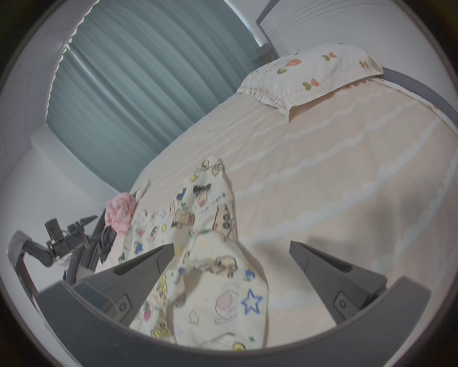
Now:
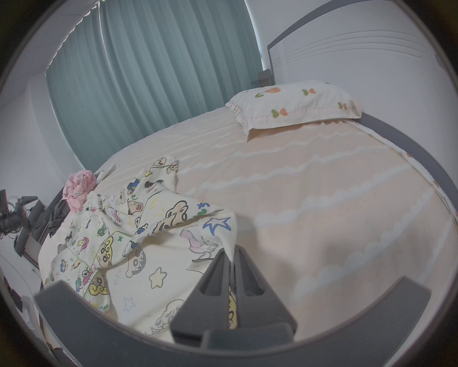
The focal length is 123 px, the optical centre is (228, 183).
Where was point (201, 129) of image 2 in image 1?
[227, 122]
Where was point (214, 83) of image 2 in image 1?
[216, 74]
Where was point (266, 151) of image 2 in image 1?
[315, 127]
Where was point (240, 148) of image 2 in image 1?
[285, 130]
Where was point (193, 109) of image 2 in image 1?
[204, 105]
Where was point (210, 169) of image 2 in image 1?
[265, 158]
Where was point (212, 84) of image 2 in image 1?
[214, 76]
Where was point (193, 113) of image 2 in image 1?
[206, 110]
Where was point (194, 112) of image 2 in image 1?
[206, 108]
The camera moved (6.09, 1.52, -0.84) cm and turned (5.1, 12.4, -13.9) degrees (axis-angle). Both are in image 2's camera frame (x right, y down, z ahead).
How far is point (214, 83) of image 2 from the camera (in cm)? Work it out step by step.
Match in image 1: (216, 74)
Lens distortion: too large to triangulate
Depth by eye: about 109.5 cm
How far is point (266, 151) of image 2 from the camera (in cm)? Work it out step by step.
Match in image 1: (315, 127)
Lens distortion: too large to triangulate
Depth by eye: about 23.7 cm
